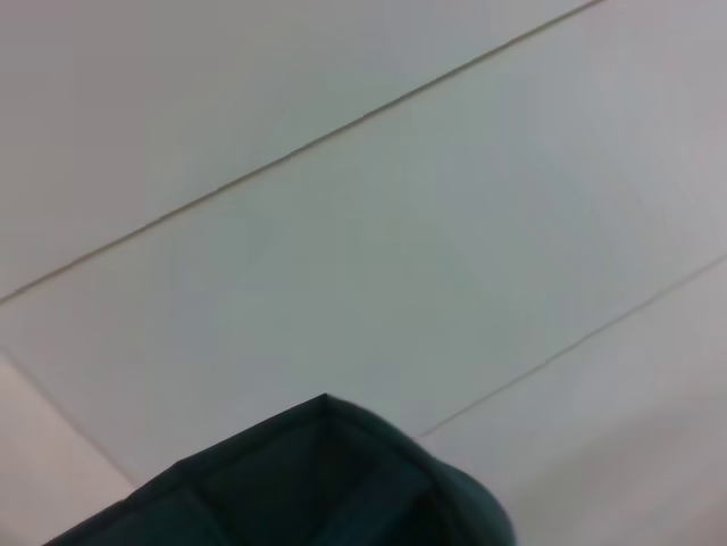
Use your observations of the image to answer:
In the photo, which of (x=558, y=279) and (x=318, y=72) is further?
(x=558, y=279)

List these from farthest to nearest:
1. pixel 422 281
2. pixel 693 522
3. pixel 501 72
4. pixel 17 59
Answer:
pixel 693 522 > pixel 422 281 > pixel 501 72 > pixel 17 59

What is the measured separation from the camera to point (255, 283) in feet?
1.646

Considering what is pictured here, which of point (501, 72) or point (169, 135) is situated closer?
point (169, 135)

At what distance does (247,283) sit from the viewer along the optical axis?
0.499m

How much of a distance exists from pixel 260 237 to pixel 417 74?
15.2 centimetres

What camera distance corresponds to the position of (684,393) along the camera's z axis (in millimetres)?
926

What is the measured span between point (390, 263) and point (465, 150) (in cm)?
10.5

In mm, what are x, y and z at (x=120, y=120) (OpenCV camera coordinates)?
(-132, -88, 392)

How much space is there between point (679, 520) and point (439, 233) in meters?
0.969

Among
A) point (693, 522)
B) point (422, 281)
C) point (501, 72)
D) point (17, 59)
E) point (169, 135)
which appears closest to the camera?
point (17, 59)

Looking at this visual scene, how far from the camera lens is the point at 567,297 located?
2.245ft

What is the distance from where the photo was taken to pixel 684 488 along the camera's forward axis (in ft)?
3.763

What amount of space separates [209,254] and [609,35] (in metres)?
0.331

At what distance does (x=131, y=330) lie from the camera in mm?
479

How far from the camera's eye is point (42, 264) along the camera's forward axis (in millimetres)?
423

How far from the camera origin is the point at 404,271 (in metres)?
0.562

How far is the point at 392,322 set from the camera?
1.941 ft

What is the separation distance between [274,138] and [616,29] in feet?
0.884

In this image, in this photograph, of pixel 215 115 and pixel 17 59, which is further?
pixel 215 115

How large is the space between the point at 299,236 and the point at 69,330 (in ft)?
0.541

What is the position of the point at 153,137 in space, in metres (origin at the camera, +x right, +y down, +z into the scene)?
(-0.118, -0.081, 0.406)

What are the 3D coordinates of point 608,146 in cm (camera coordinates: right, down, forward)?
(21.0, -10.9, 58.1)
